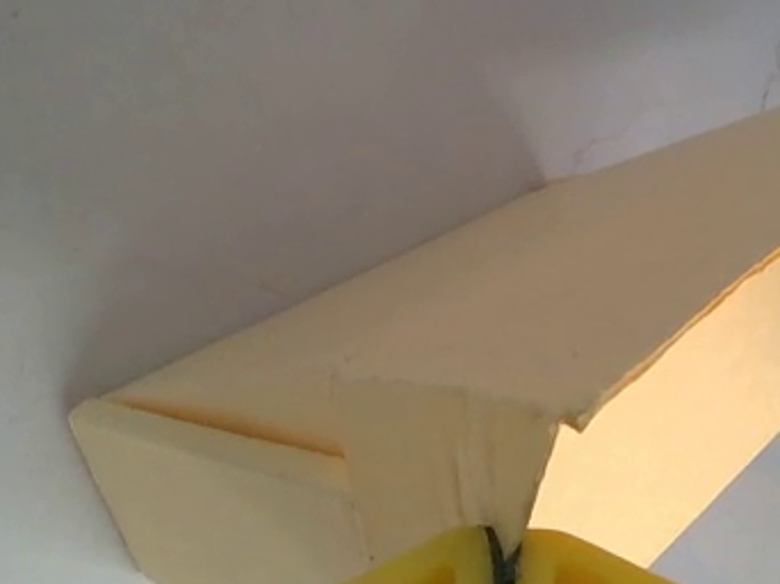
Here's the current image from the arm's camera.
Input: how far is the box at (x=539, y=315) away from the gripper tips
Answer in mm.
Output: 33
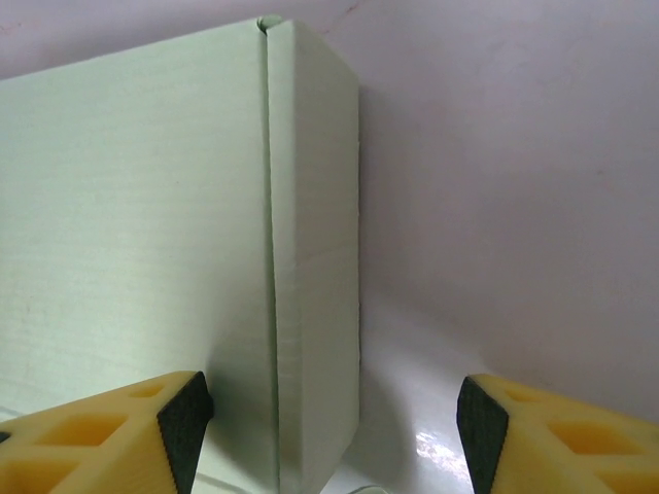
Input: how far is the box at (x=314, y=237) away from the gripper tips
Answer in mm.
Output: 36
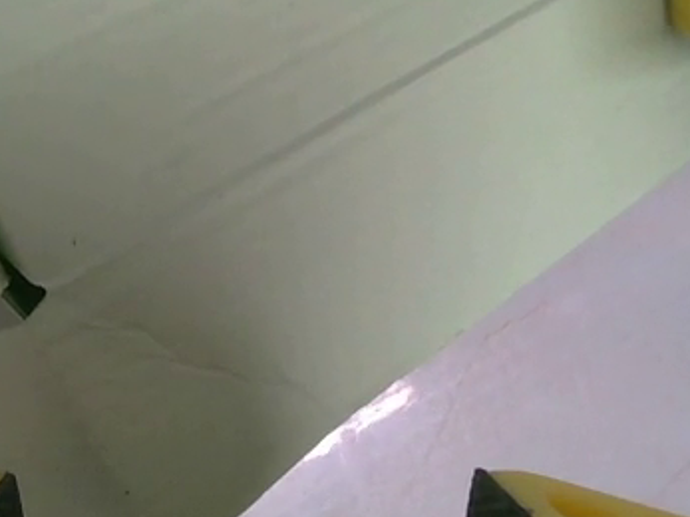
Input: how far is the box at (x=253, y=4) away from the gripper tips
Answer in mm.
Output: 64
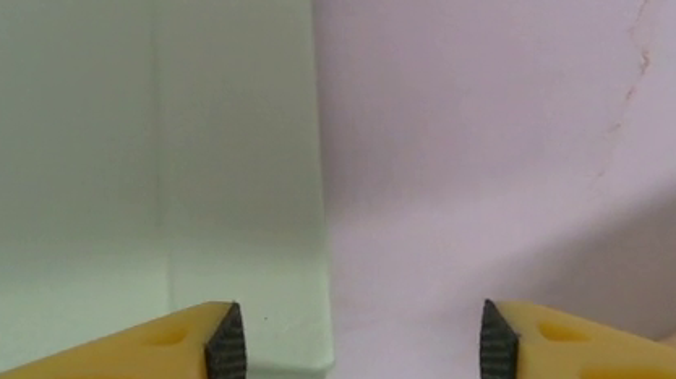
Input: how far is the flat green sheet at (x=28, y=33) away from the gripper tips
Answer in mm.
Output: 117
